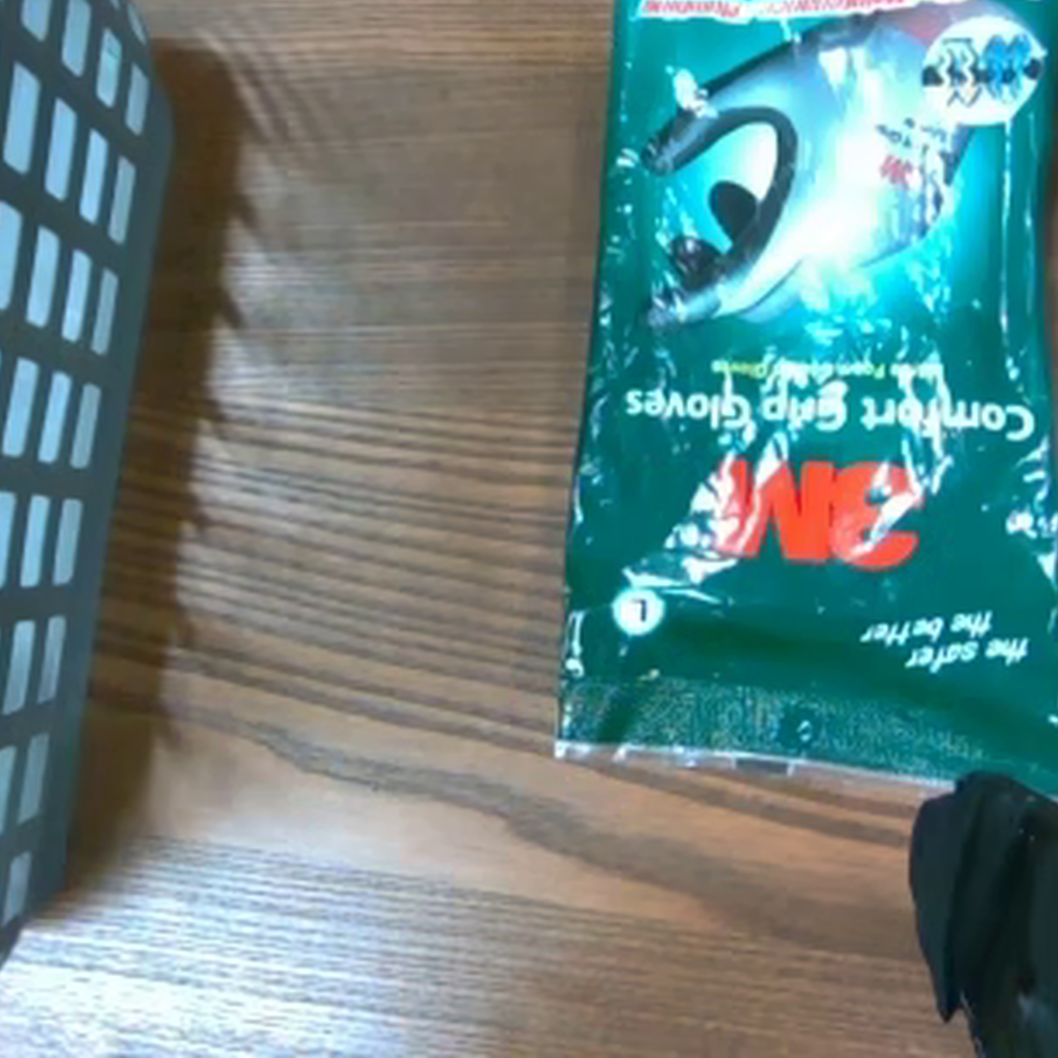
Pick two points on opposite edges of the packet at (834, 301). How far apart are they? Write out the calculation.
Actual span ≈ 12.6 cm
Edge pixels: (597, 298), (1041, 304)
Span in the image = √((1041 - 597)² + (304 - 298)²) = 444 px
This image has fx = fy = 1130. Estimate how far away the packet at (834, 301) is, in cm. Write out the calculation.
Depth = focal length · actual span / span in the image = 1130 · 12.6 / 444 = 32.1 cm
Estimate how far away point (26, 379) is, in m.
0.309
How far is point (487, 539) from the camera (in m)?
0.371
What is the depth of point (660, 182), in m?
0.354
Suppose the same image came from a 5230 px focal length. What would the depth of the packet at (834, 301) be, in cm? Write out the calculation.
Depth = focal length · actual span / span in the image = 5230 · 12.6 / 444 = 148.4 cm
